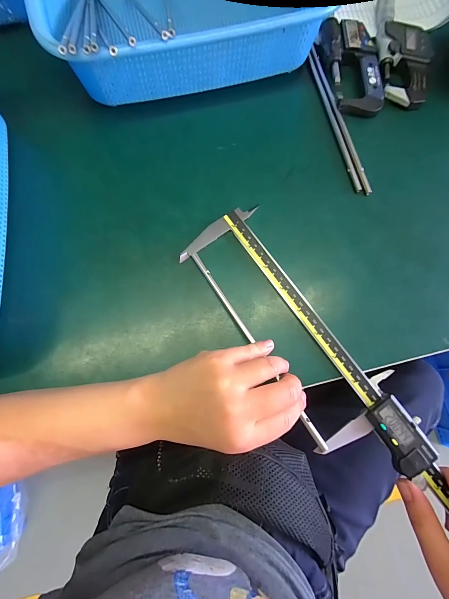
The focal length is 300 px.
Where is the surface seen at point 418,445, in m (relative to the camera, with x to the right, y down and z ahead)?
(0.157, 0.118, 0.239)

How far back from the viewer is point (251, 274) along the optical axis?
280 mm

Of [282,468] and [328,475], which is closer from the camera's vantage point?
[282,468]

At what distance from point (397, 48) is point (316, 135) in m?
0.122

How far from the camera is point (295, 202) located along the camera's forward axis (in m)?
0.297

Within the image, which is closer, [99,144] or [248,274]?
[248,274]

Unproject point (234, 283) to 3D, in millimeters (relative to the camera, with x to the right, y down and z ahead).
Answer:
(10, -15, 280)

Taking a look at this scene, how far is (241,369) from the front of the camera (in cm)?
20.6

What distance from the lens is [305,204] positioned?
11.69 inches

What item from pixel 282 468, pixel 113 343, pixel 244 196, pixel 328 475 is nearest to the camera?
pixel 113 343

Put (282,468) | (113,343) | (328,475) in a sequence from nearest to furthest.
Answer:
1. (113,343)
2. (282,468)
3. (328,475)

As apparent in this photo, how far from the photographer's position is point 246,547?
283 millimetres

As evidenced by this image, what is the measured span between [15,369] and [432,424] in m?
0.576

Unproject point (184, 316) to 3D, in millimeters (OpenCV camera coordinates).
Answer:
(-37, 16, 275)

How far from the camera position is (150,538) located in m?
0.282

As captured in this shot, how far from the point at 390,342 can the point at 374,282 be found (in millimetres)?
56

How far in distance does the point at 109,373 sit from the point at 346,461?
364 millimetres

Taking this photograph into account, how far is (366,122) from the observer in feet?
1.053

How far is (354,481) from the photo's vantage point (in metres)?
0.424

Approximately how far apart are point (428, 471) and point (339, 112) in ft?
1.145

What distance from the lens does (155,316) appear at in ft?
0.905

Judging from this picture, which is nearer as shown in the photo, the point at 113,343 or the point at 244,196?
the point at 113,343

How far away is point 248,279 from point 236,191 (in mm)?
93
